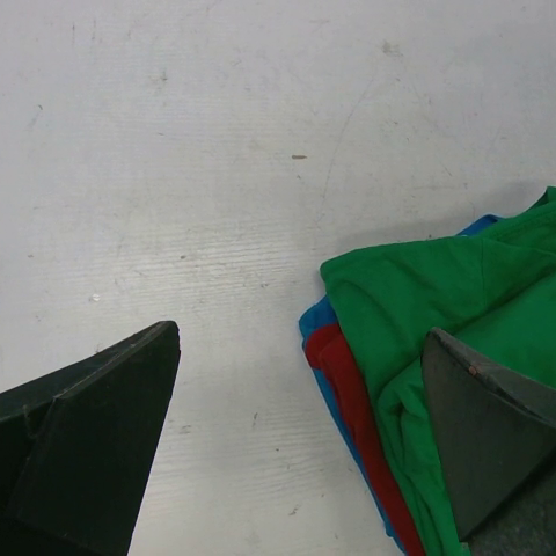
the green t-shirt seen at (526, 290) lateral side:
Right
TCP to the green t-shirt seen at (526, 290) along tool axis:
11 cm
